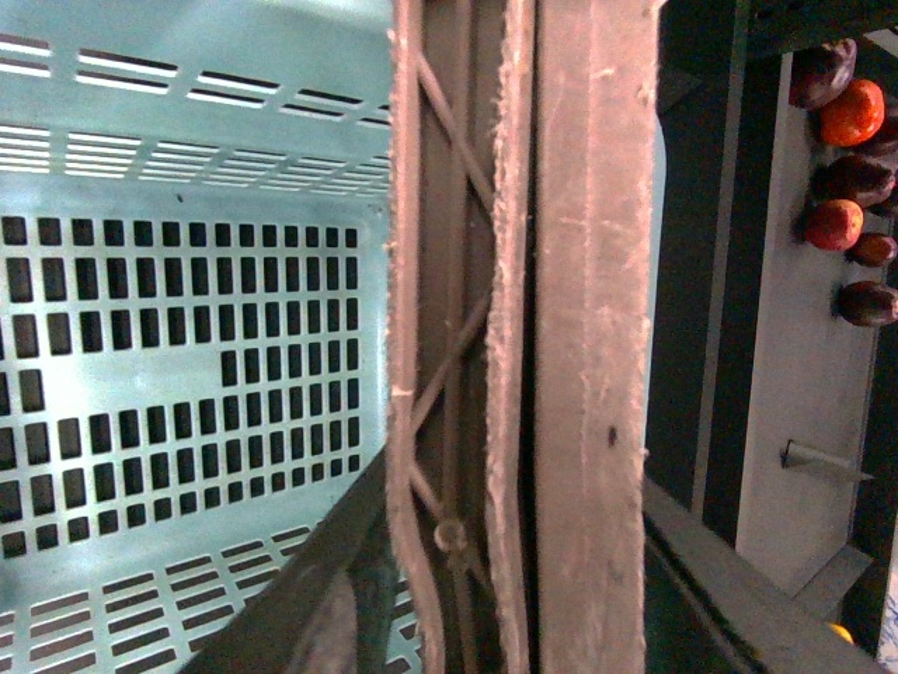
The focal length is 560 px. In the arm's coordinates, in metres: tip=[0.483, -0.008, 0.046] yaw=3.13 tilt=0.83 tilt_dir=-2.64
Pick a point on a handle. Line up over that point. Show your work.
Handle: at (590, 353)
Where the gripper would land: (110, 320)
Offset right in the image ≈ -0.010 m, after correcting for the viewing angle (in raw pixels, the point is right of the landing spot)
Offset up in the image ≈ 0.024 m, after correcting for the viewing angle (in raw pixels, the point is below the landing spot)
Image right, in the arm's axes = (cos(yaw), sin(yaw)) = (cos(3.13), sin(3.13)) = (-1.000, 0.012)
Image up, in the arm's axes = (-sin(yaw), cos(yaw)) = (-0.012, -1.000)
Move = offset right * image right + offset up * image up = -0.010 * (-1.000, 0.012) + 0.024 * (-0.012, -1.000) = (0.010, -0.024) m
Goal = tip + move = (0.483, -0.008) + (0.010, -0.024) = (0.493, -0.032) m
Length of the move = sqrt(0.010^2 + (-0.024)^2) = 0.026 m
Lined up already (within 0.02 m)? 0.026 >= 0.02, so no
